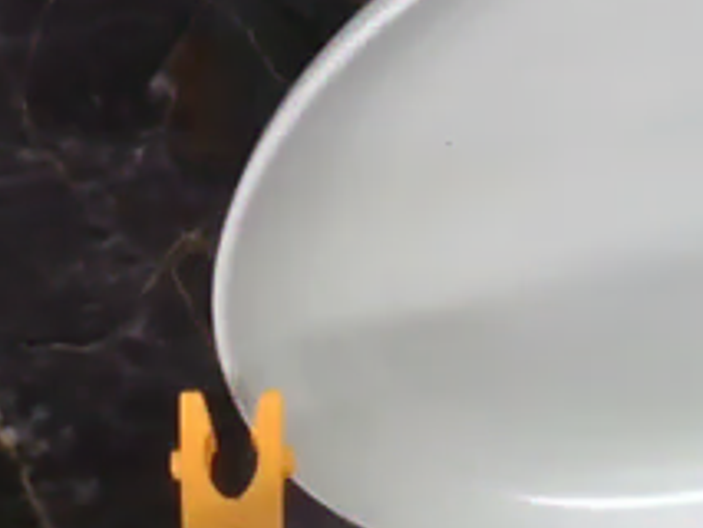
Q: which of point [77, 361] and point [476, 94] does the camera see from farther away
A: Point [77, 361]
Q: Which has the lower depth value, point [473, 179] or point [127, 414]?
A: Point [473, 179]
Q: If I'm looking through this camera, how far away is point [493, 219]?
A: About 11.9 in
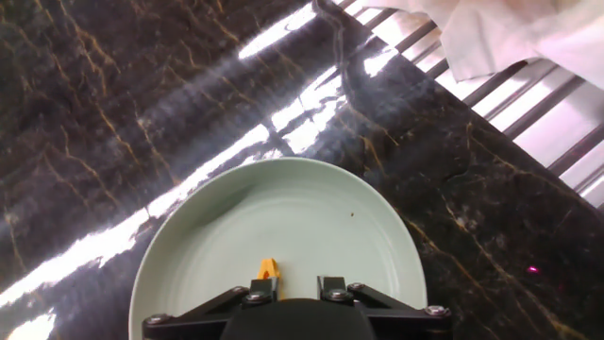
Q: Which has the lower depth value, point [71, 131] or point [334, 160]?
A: Point [334, 160]
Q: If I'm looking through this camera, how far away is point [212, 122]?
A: About 14.6 in
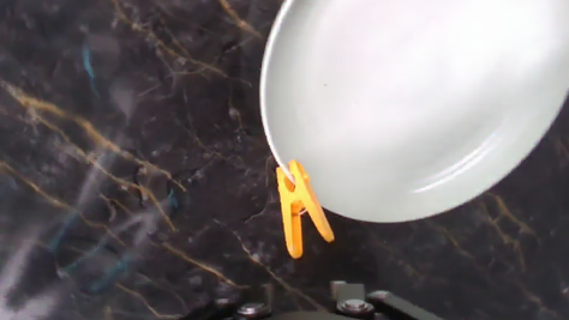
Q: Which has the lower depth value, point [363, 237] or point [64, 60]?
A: Point [64, 60]
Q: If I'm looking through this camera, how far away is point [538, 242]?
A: About 17.3 in
